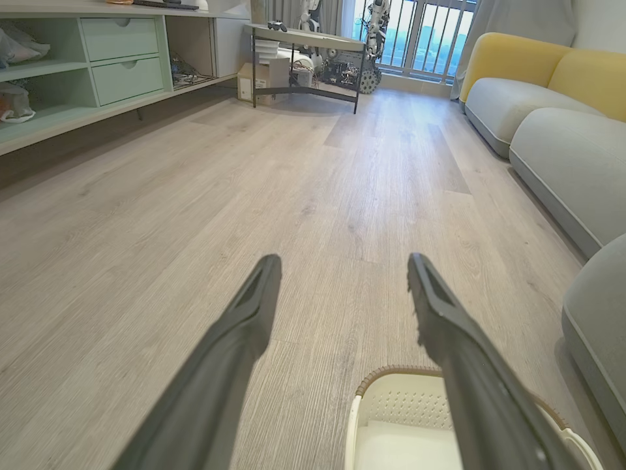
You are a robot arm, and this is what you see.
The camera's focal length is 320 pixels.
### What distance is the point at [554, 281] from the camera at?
873 mm

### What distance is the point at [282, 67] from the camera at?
2212 mm

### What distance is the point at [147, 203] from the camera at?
1082 mm

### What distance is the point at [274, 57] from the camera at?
2104 mm

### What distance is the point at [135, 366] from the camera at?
620 mm

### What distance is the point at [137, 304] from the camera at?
738 mm

